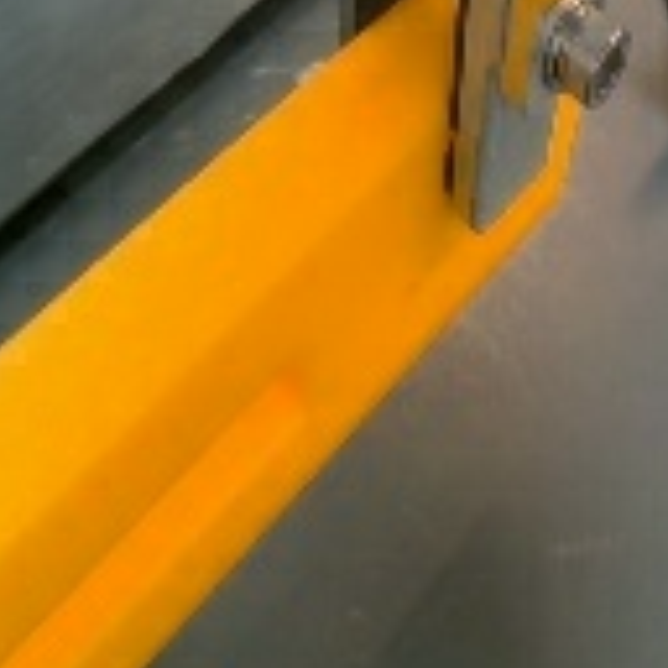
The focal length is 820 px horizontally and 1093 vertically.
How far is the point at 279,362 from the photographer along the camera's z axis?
13.3cm

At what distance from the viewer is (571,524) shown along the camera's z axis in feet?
0.684

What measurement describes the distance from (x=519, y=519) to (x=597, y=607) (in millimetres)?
25

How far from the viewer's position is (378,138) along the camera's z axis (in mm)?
131

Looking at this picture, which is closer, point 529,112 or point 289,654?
point 529,112

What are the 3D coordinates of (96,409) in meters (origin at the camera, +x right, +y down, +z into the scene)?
(-0.032, 0.008, 0.113)

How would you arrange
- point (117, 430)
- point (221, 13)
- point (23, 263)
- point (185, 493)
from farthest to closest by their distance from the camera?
point (221, 13) → point (23, 263) → point (185, 493) → point (117, 430)

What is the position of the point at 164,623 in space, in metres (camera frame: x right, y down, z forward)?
(-0.029, 0.037, 0.142)

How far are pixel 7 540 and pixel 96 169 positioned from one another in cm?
18.6

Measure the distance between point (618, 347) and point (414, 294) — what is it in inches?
3.91

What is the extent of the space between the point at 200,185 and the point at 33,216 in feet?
0.552

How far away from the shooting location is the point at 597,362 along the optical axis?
22.8cm

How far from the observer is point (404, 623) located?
0.203 metres

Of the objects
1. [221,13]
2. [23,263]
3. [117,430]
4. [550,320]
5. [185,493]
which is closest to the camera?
[117,430]

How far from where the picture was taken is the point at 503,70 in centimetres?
11.6

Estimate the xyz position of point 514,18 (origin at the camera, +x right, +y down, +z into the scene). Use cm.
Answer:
(2.5, -3.3, 11.1)

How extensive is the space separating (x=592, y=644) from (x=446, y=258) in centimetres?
8.6

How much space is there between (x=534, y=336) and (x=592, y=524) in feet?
0.149

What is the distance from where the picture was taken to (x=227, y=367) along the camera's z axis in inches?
4.86

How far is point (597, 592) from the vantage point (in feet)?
0.657

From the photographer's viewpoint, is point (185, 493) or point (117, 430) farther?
point (185, 493)

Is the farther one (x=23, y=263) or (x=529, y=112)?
(x=23, y=263)

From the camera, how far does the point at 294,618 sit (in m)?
0.206
